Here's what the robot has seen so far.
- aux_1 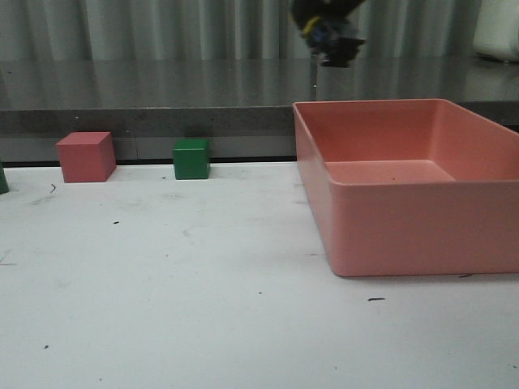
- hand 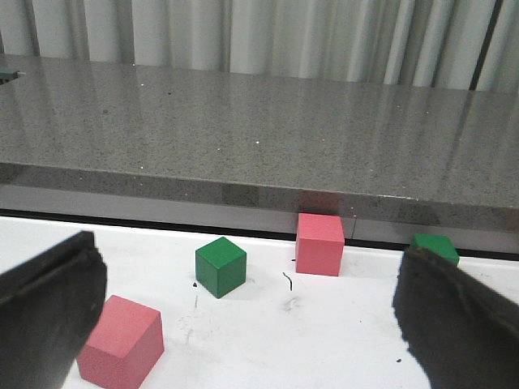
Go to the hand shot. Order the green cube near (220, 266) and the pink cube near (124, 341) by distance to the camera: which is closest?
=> Between the green cube near (220, 266) and the pink cube near (124, 341), the one more in the foreground is the pink cube.
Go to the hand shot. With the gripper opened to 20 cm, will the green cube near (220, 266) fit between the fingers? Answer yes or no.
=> yes
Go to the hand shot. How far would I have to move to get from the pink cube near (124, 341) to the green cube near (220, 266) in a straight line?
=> A straight line from the pink cube near (124, 341) to the green cube near (220, 266) would be 14.4 cm long.
